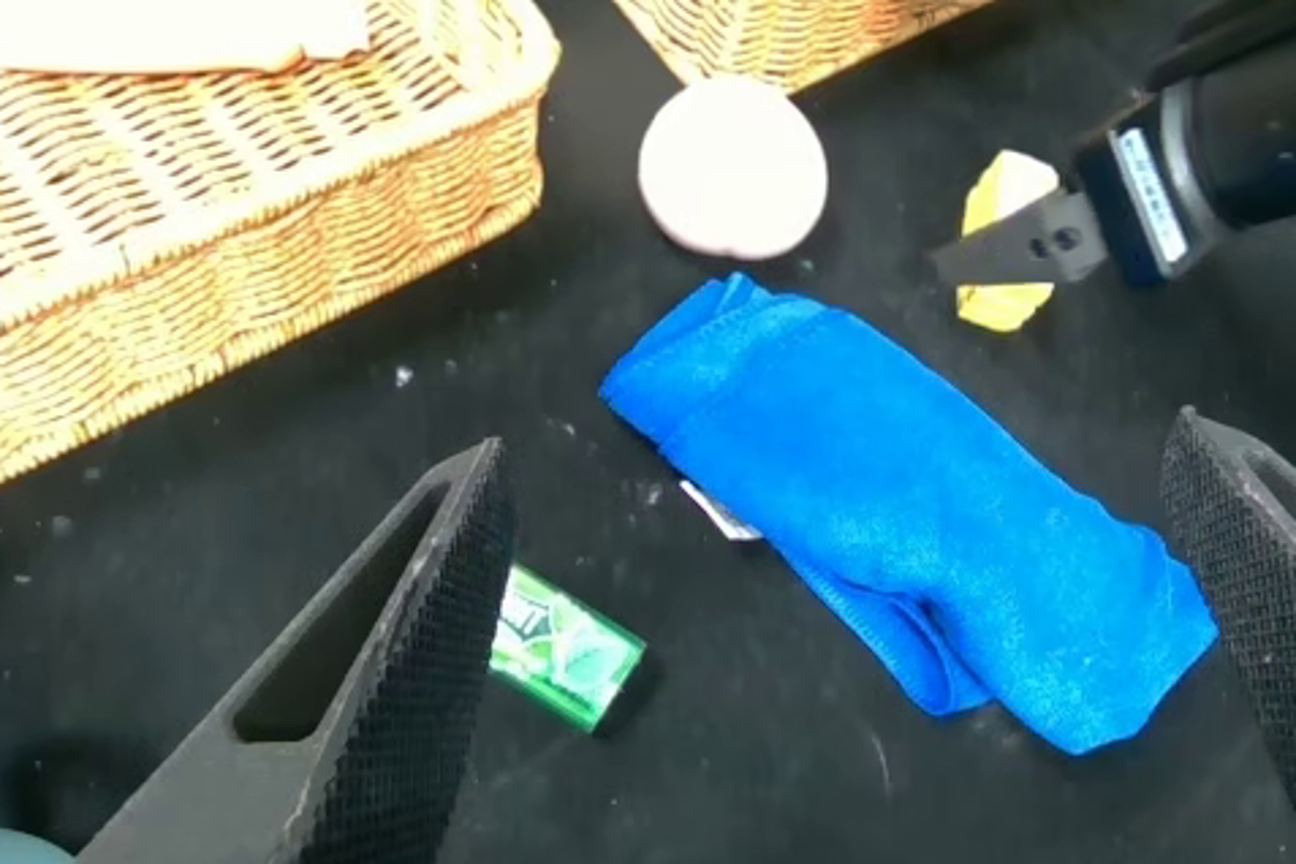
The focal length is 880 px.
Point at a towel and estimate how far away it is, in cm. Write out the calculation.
Pixel: (908, 531)
Opposite edges: (647, 333), (1155, 706)
Size in pixels = √((1155 − 647)² + (706 − 333)²) = 630 px
Actual size ≈ 19.8 cm
Depth = focal length × actual size / size in pixels = 880 × 19.8 / 630 = 27.7 cm
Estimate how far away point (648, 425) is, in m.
0.284
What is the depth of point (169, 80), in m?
0.300
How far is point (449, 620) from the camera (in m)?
0.093
